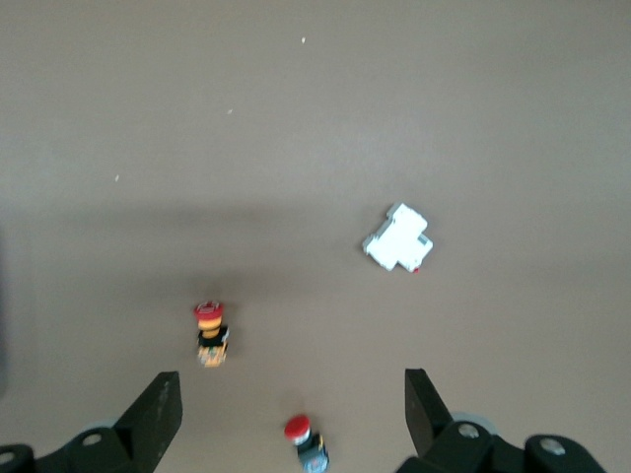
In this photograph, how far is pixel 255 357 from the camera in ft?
1.73

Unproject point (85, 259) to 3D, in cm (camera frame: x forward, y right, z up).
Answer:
(49.4, -30.4, -2.8)

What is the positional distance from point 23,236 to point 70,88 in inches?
7.83

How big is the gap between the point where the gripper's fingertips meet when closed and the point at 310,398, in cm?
41.3

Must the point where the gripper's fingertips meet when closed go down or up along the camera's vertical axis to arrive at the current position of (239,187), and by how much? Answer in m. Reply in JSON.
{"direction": "up", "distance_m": 0.125}

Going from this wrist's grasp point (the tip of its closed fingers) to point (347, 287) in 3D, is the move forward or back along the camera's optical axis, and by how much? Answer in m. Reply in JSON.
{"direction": "forward", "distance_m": 0.357}

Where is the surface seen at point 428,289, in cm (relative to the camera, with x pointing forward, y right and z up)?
(52.8, 15.3, -7.1)

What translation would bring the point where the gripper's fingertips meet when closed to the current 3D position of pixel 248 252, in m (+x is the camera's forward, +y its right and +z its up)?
(0.343, -0.080, 0.040)

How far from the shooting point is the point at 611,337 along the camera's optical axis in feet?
1.82

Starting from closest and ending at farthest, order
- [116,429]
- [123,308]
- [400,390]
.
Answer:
[116,429] < [123,308] < [400,390]

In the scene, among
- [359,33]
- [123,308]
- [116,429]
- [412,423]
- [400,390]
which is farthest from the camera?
[400,390]

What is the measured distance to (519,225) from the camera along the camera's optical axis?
52.2 cm

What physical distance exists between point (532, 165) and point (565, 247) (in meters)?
0.13

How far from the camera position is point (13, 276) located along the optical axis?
49.1 cm

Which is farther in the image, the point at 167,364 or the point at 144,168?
the point at 167,364

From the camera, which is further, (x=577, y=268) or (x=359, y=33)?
(x=577, y=268)

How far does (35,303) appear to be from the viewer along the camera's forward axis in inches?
19.61

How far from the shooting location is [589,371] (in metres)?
0.56

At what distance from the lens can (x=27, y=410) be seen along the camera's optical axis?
518mm

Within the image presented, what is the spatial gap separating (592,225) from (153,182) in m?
0.60

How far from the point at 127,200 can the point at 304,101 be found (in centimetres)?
25.9

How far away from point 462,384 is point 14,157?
673 millimetres

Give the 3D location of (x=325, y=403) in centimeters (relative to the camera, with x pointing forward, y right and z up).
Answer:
(54.4, 1.2, -23.7)

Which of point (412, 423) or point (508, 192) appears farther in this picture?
point (508, 192)

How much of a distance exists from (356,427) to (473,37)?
0.56 m

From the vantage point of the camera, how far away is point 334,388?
1.775 ft

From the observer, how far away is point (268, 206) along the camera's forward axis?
0.50 meters
